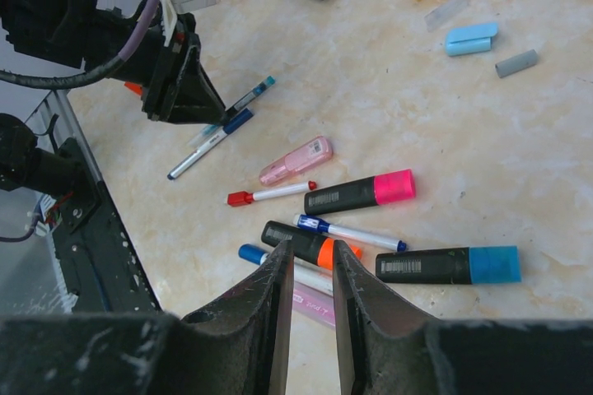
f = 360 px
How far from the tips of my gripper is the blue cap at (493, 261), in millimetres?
That's about 161 mm.
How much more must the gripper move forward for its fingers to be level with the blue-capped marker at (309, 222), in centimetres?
The blue-capped marker at (309, 222): 11.9 cm.
